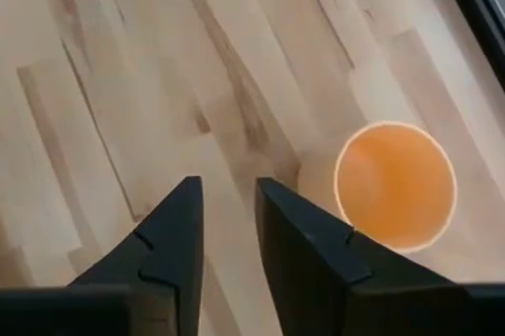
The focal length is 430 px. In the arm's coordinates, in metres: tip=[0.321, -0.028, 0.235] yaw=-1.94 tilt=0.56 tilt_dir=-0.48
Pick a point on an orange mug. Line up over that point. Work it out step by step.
Orange mug: at (395, 185)
Where the gripper would land: (191, 204)
Gap right in the image: about 0.160 m
Gap up in the image: about 0.014 m
Image right, in the arm's axes = (cos(yaw), sin(yaw)) = (cos(-1.94), sin(-1.94)) = (-0.361, -0.933)
Image up, in the arm's axes = (-sin(yaw), cos(yaw)) = (0.933, -0.361)
Move = gap right * image right + gap up * image up = 0.160 * (-0.361, -0.933) + 0.014 * (0.933, -0.361) = (-0.045, -0.154) m
Target = tip + move = (0.321, -0.028) + (-0.045, -0.154) = (0.276, -0.182) m
Distance to move = sqrt((-0.045)^2 + (-0.154)^2) = 0.160 m
Lined up before the move (within 0.02 m)? 0.160 >= 0.02, so no
